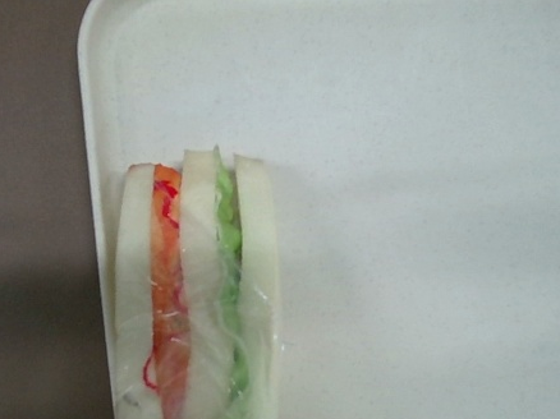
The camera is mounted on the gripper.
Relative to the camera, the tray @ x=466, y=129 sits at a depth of 210 millimetres.
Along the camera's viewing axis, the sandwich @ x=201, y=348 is 126 millimetres out.
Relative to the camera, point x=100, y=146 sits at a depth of 188 millimetres.
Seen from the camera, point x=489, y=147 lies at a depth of 211 millimetres.
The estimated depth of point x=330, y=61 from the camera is 204 millimetres.
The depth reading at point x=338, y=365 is 200 millimetres.
